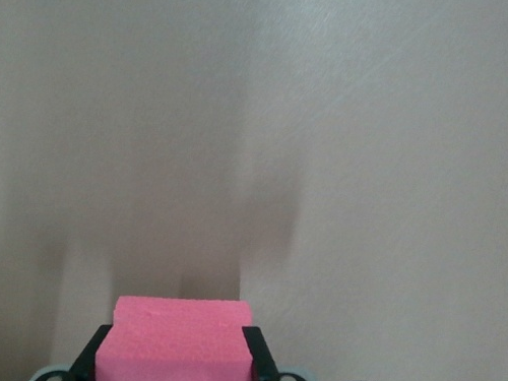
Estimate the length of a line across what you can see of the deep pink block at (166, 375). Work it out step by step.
Actual span ≈ 5.0 cm
Edge pixels: (97, 373), (250, 379)
Span in the image = √((250 - 97)² + (379 - 373)²) = 153 px
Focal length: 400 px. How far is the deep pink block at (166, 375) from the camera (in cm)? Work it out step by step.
Distance from the camera = focal length × actual span / span in the image = 400 × 5.0 / 153 = 13.1 cm
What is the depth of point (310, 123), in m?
0.19
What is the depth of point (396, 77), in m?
0.19
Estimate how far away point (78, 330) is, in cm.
20.2
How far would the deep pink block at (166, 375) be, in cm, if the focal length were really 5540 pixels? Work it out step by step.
Distance from the camera = focal length × actual span / span in the image = 5540 × 5.0 / 153 = 181.0 cm
